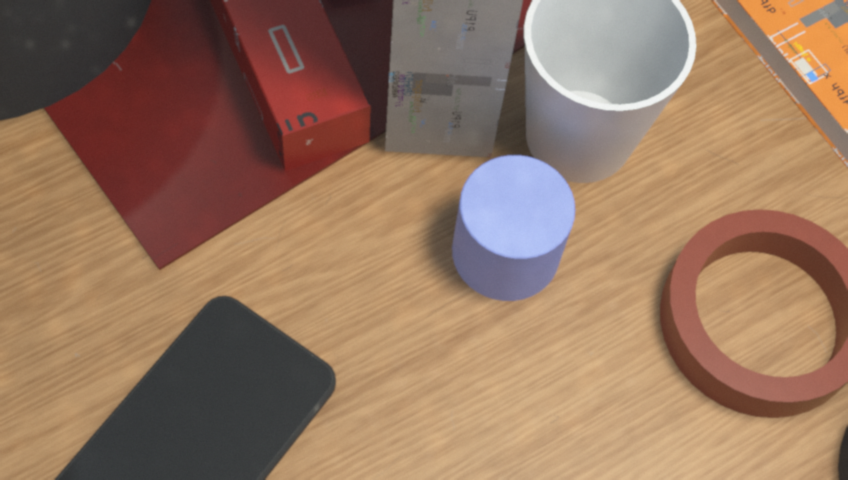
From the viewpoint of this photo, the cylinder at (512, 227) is 64 cm away.
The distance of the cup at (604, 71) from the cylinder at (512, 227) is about 12 cm.
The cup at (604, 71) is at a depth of 72 cm.
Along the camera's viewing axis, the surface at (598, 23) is 69 cm out.
